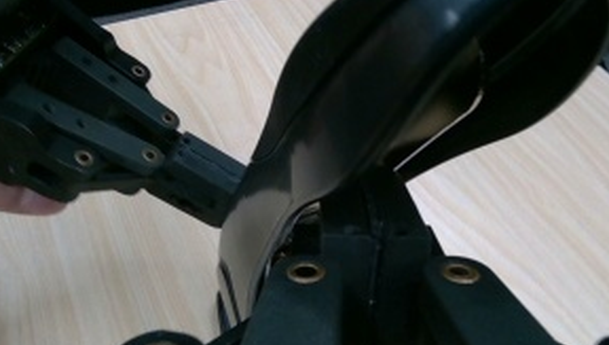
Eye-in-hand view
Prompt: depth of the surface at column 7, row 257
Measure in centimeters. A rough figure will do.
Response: 28 centimeters

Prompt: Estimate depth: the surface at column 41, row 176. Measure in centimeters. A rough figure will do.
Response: 14 centimeters

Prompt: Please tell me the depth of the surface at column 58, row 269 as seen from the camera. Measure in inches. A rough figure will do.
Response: 11 inches

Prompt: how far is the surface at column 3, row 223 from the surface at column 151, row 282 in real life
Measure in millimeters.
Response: 102 millimeters

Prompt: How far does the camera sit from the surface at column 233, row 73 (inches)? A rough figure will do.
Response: 15 inches

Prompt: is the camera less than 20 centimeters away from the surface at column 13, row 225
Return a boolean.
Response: false

